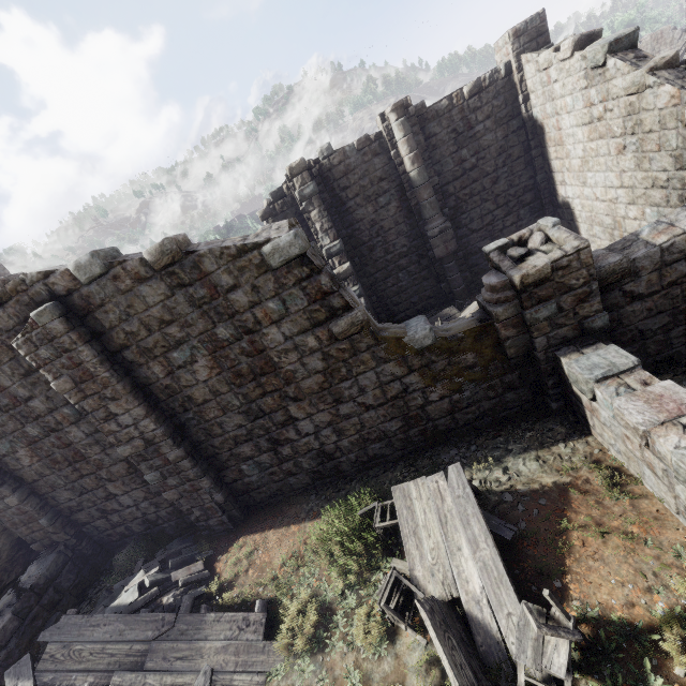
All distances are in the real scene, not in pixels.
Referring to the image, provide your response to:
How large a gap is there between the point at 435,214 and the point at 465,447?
398 inches

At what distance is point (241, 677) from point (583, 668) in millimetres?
4953

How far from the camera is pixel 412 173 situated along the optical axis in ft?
44.9

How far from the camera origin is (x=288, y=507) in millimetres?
8836

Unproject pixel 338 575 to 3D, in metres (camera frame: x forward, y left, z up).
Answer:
(6.48, 0.09, -4.38)

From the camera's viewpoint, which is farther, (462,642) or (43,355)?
(43,355)

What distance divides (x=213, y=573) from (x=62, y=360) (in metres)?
5.81

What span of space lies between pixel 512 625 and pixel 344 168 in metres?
14.7

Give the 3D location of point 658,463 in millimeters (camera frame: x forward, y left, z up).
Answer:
(4688, -4314, -1648)

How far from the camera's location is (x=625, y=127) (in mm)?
9109

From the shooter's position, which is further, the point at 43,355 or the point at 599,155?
the point at 599,155

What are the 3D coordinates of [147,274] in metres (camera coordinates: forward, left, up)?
(6.64, 3.79, 1.32)

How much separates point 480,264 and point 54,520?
17.8 m

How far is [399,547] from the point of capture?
6.38m

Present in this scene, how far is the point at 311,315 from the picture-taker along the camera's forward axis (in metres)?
6.95

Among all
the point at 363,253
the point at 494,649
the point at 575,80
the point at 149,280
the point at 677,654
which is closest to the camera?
the point at 677,654

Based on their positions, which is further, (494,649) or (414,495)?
(414,495)

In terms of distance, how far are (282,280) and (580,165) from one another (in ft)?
37.3

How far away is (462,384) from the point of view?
7.54 meters

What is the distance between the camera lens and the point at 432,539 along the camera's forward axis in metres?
5.62

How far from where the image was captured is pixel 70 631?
20.6 ft

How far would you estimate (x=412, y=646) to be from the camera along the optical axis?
4988 mm

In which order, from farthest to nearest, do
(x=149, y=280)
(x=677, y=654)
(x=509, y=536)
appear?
(x=149, y=280)
(x=509, y=536)
(x=677, y=654)
